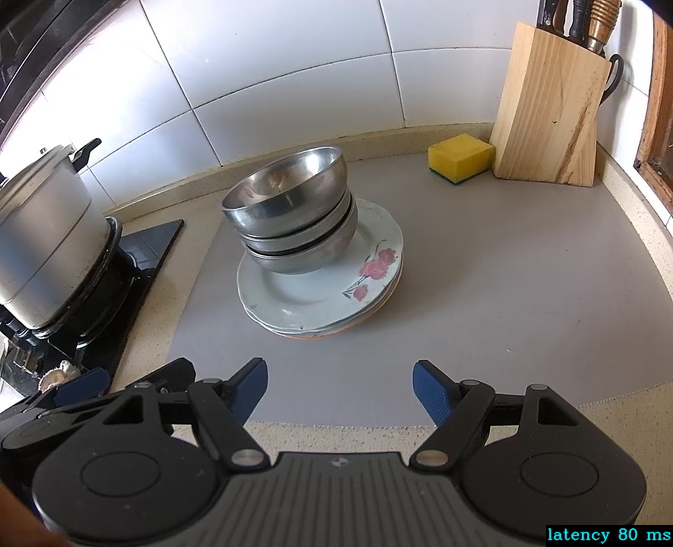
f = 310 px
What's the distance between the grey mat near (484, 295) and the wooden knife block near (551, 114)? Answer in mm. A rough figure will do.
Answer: ~247 mm
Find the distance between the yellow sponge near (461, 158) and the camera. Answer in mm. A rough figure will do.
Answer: ~348 mm
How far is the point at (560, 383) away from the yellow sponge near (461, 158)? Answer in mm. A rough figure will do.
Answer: ~287 mm
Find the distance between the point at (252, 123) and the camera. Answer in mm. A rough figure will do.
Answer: ~438 mm
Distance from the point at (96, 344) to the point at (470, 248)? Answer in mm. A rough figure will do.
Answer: ~534 mm
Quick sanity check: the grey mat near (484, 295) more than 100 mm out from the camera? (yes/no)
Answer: Yes
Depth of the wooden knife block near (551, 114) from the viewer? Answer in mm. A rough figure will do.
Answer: ~262 mm
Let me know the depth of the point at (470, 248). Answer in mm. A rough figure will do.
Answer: ~308 mm
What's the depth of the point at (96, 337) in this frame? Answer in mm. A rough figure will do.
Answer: ~375 mm
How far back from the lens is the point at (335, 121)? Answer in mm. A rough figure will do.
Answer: ~431 mm
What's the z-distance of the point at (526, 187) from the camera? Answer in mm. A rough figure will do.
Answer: ~346 mm
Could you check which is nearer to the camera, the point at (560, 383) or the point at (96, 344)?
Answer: The point at (560, 383)
